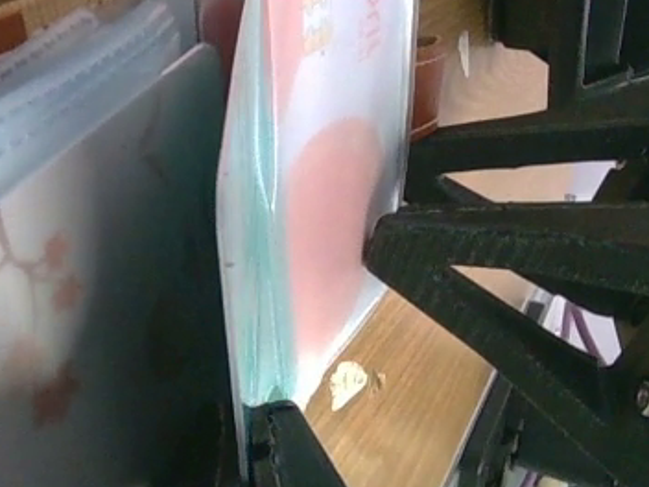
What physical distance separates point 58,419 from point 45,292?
1.3 centimetres

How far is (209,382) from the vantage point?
0.316 feet

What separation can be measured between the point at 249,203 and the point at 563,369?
0.305 ft

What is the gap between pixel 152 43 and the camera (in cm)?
7.8

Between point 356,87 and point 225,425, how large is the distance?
0.224 feet

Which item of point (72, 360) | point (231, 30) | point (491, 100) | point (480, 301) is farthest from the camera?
point (491, 100)

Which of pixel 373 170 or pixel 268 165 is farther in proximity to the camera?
pixel 373 170

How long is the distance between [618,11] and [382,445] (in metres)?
0.162

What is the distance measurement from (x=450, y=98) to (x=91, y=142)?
18.6 cm

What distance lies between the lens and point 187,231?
8.8 cm

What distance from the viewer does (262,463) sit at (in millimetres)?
84

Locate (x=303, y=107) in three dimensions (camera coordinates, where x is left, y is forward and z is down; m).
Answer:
(0.004, 0.116, -0.022)

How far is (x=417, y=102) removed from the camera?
0.169 metres

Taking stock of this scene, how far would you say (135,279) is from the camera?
0.077 meters

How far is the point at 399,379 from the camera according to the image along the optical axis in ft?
0.807

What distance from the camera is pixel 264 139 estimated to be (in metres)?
0.103

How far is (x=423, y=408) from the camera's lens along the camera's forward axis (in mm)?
287

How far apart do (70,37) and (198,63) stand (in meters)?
0.020

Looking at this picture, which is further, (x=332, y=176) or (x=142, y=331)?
(x=332, y=176)

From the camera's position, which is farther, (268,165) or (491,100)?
(491,100)

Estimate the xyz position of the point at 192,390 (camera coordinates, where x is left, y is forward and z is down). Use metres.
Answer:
(0.017, 0.093, 0.019)

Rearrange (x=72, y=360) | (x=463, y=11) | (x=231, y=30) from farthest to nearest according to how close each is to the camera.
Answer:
1. (x=463, y=11)
2. (x=231, y=30)
3. (x=72, y=360)

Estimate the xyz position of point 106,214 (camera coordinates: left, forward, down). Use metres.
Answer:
(0.022, 0.070, -0.003)
